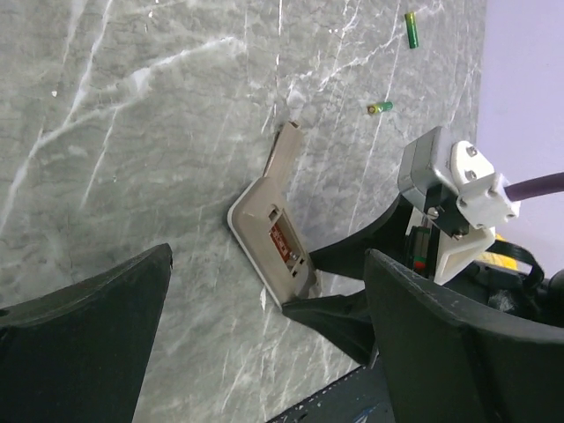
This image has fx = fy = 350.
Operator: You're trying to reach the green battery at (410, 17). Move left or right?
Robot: Right
